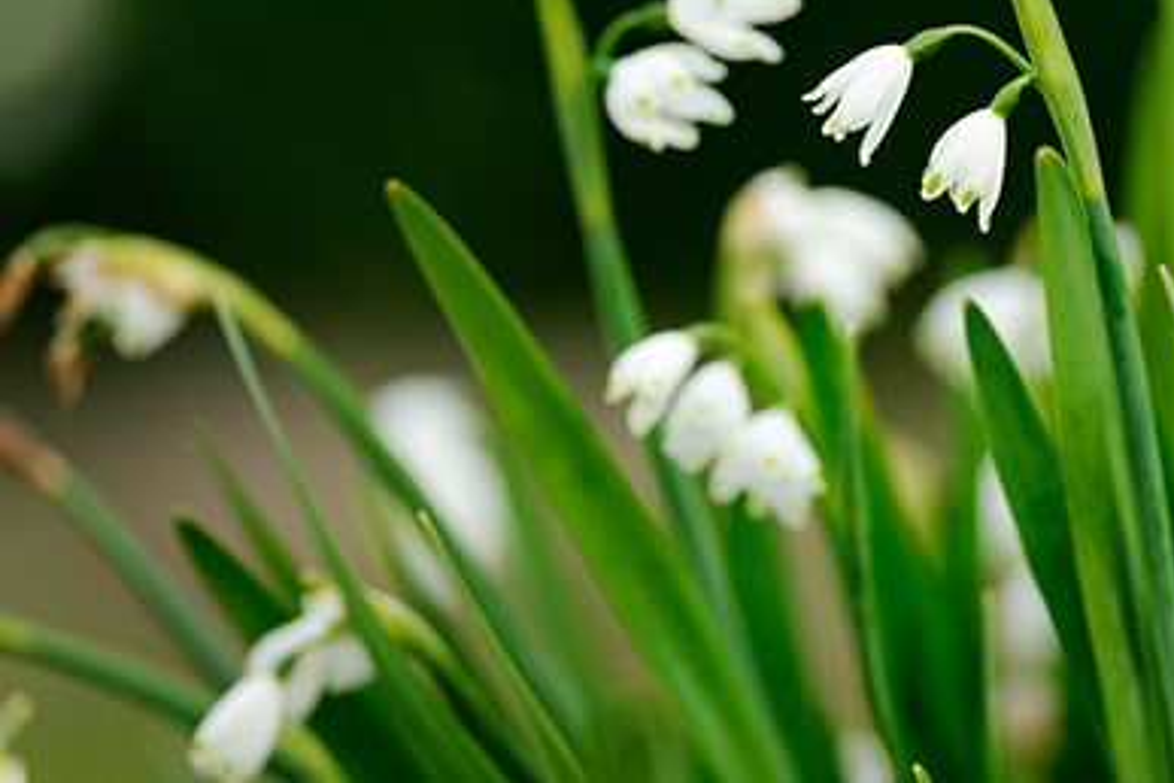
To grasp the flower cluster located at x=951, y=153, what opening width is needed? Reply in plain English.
Approximately 0.033 meters.
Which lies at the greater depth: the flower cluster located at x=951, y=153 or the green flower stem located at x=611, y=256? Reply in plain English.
That would be the green flower stem.
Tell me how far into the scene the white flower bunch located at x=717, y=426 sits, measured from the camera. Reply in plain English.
That's 0.665 meters.
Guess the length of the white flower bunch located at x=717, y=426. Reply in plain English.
Probably 0.045 meters.
